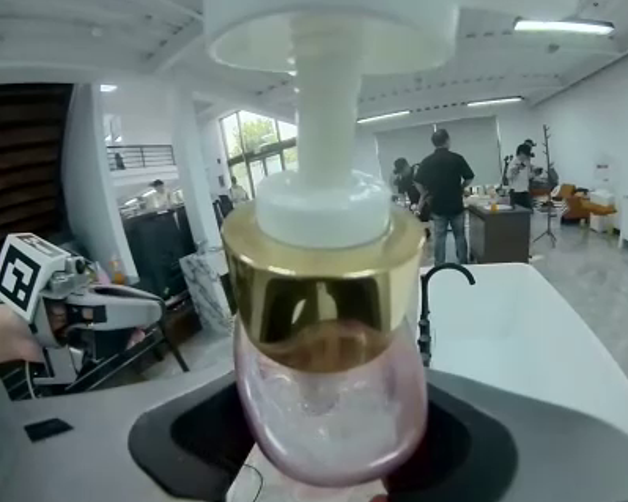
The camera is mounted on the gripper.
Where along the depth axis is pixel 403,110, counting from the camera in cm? around 465 cm
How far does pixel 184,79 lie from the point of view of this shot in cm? around 218 cm
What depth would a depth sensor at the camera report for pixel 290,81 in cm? around 313 cm
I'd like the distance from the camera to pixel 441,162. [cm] around 227 cm
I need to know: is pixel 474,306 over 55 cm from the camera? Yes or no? yes
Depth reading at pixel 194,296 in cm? around 226 cm
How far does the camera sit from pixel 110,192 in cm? around 179 cm
